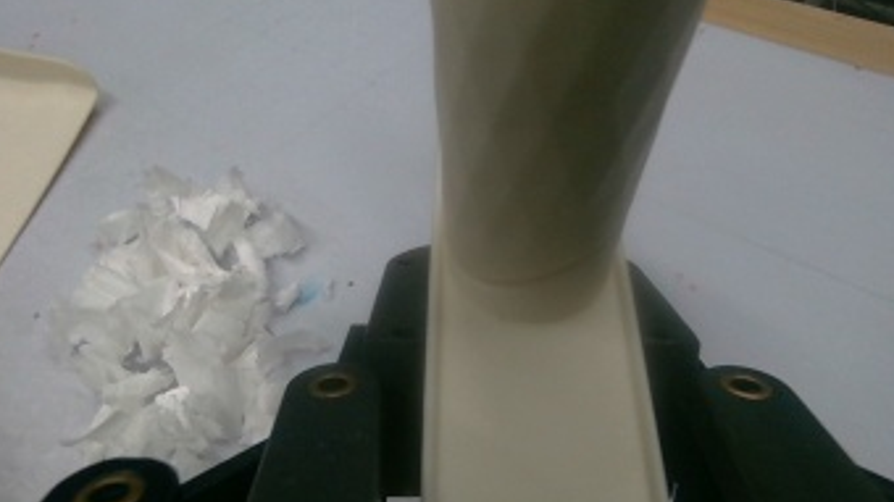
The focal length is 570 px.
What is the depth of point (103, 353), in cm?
19.5
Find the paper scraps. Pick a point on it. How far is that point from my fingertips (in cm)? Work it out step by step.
Where the fingertips would meet: at (507, 311), depth ≈ 11.2 cm
Paper scraps: at (174, 324), depth ≈ 18.1 cm
Forward = object depth - fingertip depth = 18.1 - 11.2 = 6.9 cm
Right of the fingertips ≈ -10.0 cm
Down from the fingertips ≈ 0.8 cm
Distance = √(forward² + right² + down²) = √(6.9² + (-10.0)² + 0.8²) = 12.2 cm
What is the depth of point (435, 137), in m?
0.266
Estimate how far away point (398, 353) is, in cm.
8.2
